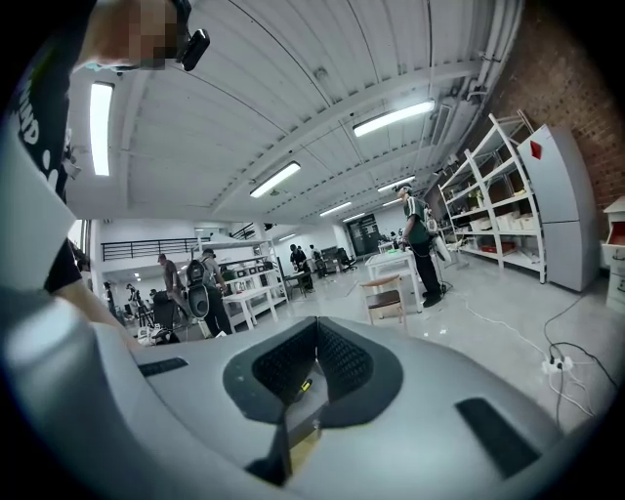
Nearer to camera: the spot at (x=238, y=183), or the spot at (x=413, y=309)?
spot at (x=413, y=309)
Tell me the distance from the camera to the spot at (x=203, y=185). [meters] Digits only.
2.47
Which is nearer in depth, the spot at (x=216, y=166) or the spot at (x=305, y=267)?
spot at (x=216, y=166)
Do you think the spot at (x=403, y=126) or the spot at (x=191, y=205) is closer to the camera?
spot at (x=403, y=126)
